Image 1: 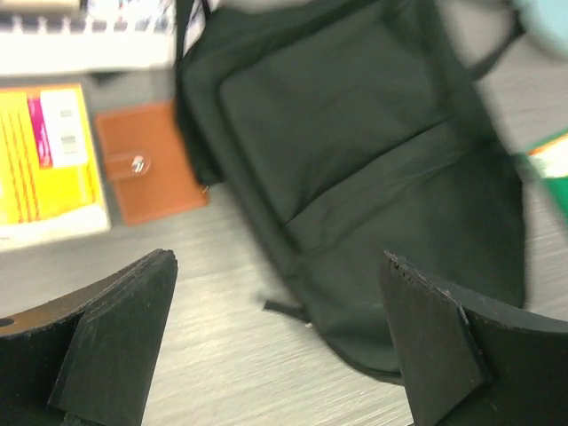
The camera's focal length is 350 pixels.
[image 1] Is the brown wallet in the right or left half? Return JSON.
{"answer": "left"}
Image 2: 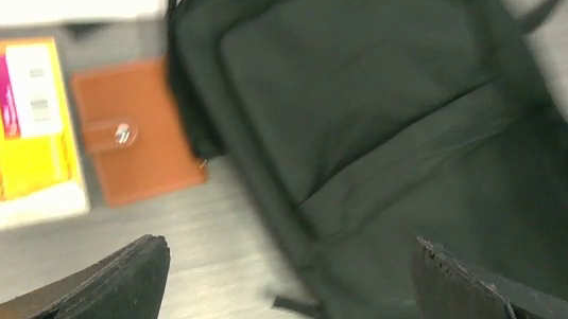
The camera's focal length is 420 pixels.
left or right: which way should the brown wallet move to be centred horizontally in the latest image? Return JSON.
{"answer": "right"}
